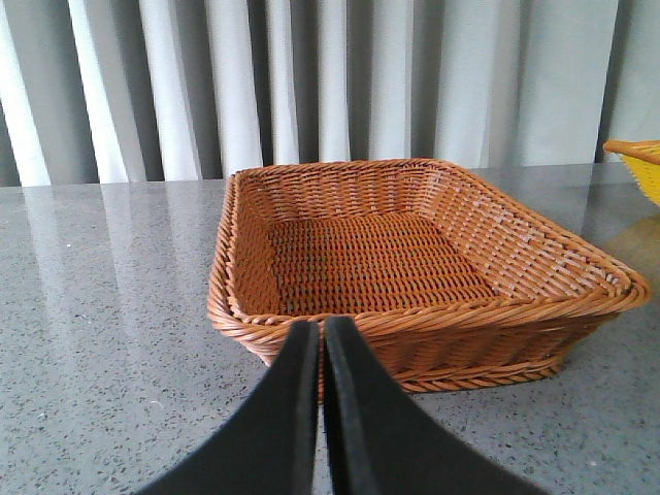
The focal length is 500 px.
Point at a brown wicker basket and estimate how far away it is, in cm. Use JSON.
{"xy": [433, 315], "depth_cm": 24.6}
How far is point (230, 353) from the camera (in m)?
0.34
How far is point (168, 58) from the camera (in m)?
0.70
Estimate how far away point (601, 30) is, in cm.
70.4
